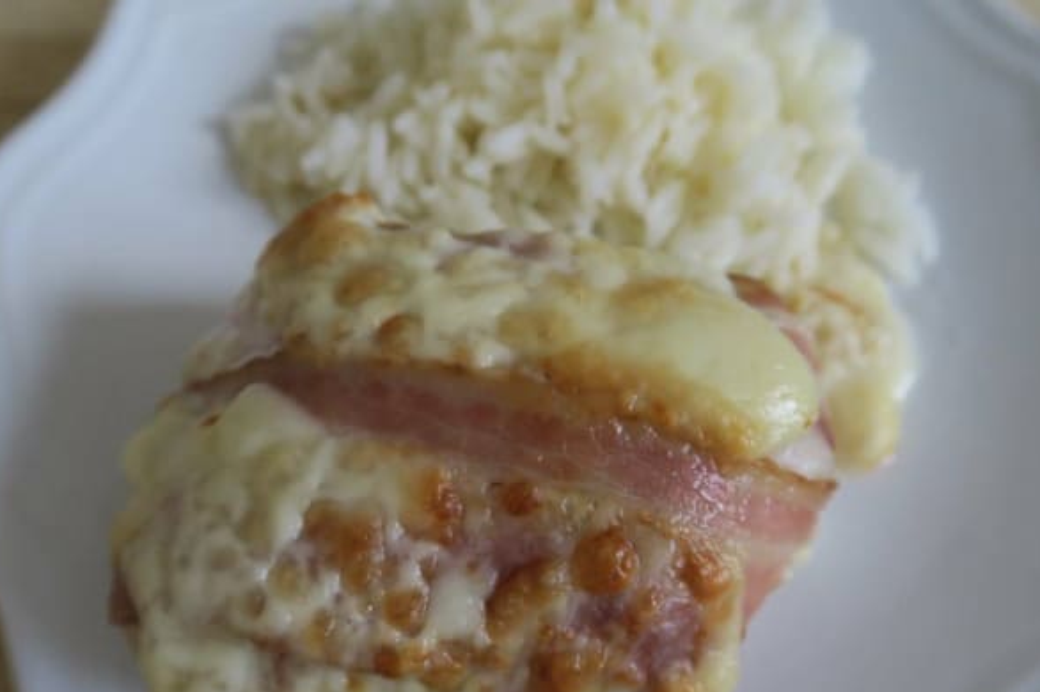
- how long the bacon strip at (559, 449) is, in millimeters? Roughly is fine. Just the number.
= 111
